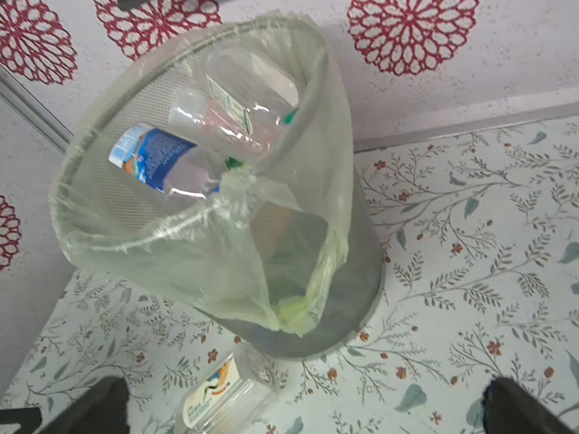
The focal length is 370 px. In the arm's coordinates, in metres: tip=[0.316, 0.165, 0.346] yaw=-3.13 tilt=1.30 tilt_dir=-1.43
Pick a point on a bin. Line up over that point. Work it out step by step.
Bin: at (158, 157)
Going straight down, the gripper lands: below the image
Offset right in the image ≈ -0.155 m
Offset up in the image ≈ 0.214 m
Image right, in the arm's axes = (cos(yaw), sin(yaw)) = (cos(-3.13), sin(-3.13)) = (-1.000, -0.012)
Image up, in the arm's axes = (-sin(yaw), cos(yaw)) = (0.012, -1.000)
Move = offset right × image right + offset up × image up = -0.155 × (-1.000, -0.012) + 0.214 × (0.012, -1.000) = (0.158, -0.212) m
Goal = tip + move = (0.316, 0.165) + (0.158, -0.212) = (0.474, -0.047) m
Distance to move = √(0.158² + (-0.212)²) = 0.264 m
Already lined up (within 0.02 m)? 0.264 ≥ 0.02, so no
